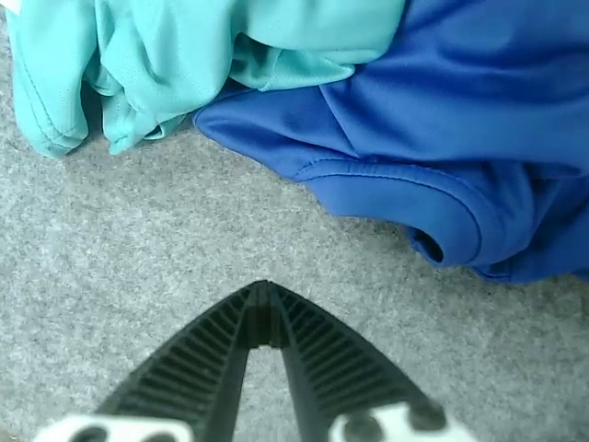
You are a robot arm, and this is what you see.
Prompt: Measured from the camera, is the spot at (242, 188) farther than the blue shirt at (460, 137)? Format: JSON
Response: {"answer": true}

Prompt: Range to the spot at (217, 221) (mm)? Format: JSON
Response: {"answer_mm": 212}

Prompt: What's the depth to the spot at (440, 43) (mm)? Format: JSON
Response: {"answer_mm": 165}

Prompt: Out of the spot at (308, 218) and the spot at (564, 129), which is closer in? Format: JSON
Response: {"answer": "spot at (564, 129)"}

